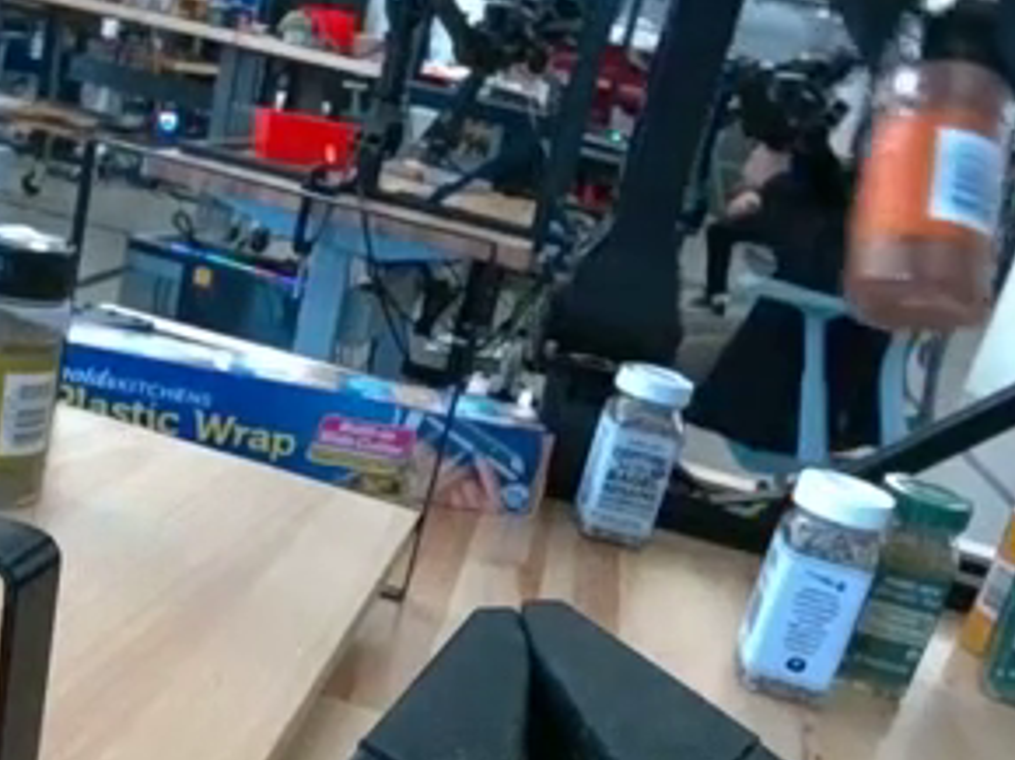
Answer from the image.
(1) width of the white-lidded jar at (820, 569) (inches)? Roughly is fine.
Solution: 2 inches
